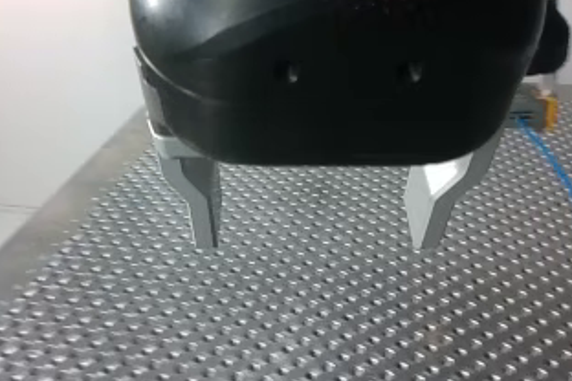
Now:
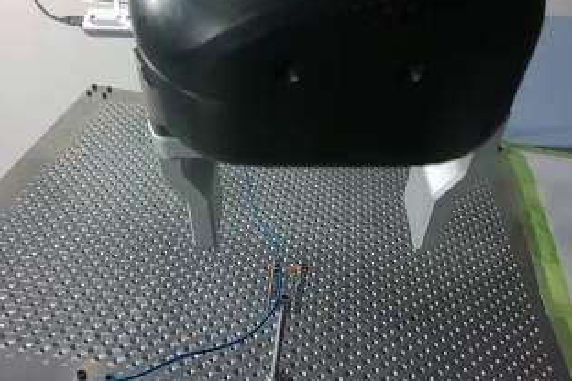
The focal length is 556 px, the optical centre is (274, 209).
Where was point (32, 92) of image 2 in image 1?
[111, 107]
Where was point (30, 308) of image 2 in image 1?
[113, 354]
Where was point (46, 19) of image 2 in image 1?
[123, 20]
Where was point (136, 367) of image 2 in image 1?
out of view
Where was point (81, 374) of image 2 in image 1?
out of view
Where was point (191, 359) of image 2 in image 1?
out of view
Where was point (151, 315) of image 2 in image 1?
[306, 362]
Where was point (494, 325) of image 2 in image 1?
out of view
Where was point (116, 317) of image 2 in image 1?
[250, 366]
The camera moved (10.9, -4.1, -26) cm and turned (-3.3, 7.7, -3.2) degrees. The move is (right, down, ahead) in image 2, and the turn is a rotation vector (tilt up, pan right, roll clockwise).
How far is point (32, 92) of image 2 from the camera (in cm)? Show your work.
In image 1: (111, 107)
Lens distortion: small
With the camera's turn undone = (111, 107) rotated by (3.3, -7.7, 3.2) degrees = (31, 56)
Disparity in y = 56 − 92 = -36 px
Pixels from centre = 56 − 209 = -153 px
Depth = (focal length × move down − pixels from centre × move ahead) ÷ disparity = (556 × (-4.1) − (-153) × (-26)) ÷ (-36) = (-2279.6 − 3978) ÷ (-36) = -6257.6 ÷ (-36) = 173.8 cm
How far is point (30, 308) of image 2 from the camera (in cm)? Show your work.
In image 1: (113, 354)
Lens distortion: small
With the camera's turn undone = (113, 354) rotated by (3.3, -7.7, 3.2) degrees = (24, 315)
Disparity in y = 315 − 308 = 7 px, too small to triangulate
Depth ≈ 64.8 cm
